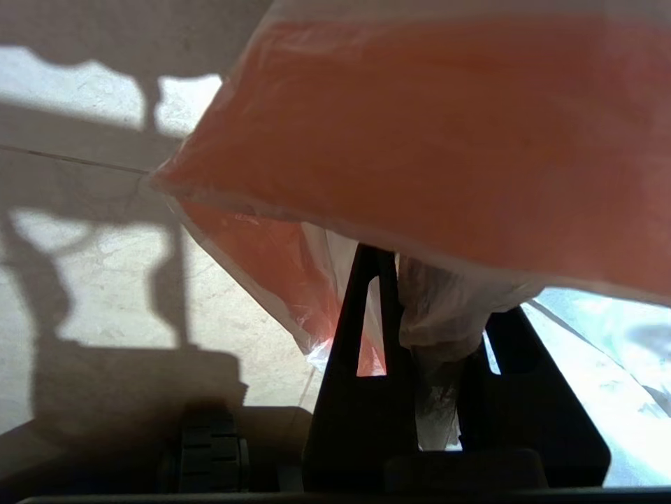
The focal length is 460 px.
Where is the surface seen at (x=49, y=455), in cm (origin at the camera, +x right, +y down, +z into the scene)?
(-30.5, 21.8, 51.2)

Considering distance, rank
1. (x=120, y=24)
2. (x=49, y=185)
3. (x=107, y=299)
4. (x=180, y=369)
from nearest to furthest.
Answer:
(x=120, y=24)
(x=49, y=185)
(x=107, y=299)
(x=180, y=369)

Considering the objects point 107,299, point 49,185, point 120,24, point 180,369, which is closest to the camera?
point 120,24

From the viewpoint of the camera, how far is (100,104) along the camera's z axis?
0.31 metres

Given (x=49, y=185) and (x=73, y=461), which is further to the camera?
(x=73, y=461)

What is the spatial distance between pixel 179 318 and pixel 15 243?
0.447 feet

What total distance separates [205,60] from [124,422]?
1.286 ft

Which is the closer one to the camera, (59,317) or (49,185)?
(49,185)

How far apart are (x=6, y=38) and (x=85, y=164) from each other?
0.08 meters

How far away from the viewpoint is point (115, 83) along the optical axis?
0.30 meters

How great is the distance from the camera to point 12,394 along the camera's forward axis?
1.474ft

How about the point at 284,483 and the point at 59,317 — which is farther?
the point at 284,483

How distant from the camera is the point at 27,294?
387 mm

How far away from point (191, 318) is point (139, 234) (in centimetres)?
10.0

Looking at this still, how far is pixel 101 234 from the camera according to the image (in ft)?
1.20

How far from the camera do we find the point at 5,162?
323mm

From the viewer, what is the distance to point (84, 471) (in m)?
0.54

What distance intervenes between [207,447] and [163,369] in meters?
0.09

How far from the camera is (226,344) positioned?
0.46m

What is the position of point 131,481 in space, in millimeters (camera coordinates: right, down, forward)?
(-230, 260, 531)

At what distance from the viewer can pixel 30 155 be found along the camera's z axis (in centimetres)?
32.3

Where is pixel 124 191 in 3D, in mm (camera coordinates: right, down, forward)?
(-154, -44, 349)

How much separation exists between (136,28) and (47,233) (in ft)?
0.55
